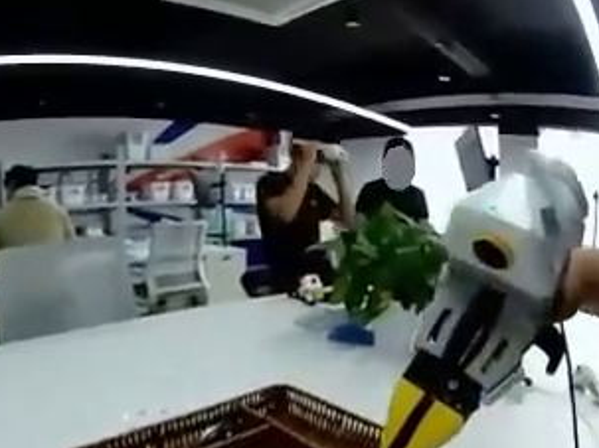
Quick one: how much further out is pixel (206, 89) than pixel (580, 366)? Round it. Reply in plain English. 185 in.
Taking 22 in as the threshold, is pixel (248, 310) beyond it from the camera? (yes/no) Yes.
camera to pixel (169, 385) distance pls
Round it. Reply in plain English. Roughly 27 in.
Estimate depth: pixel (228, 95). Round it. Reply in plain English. Around 225 in.
